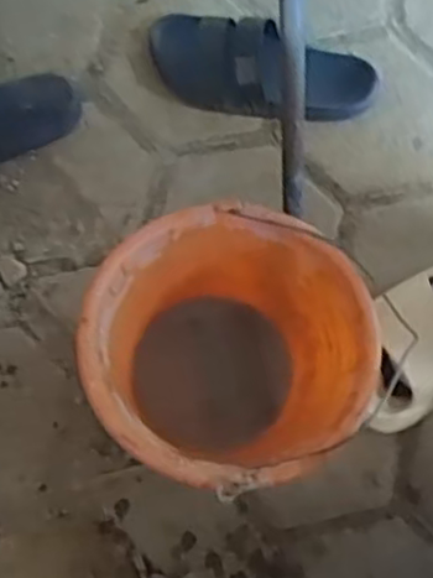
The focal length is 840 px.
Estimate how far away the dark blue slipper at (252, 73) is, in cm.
92.6
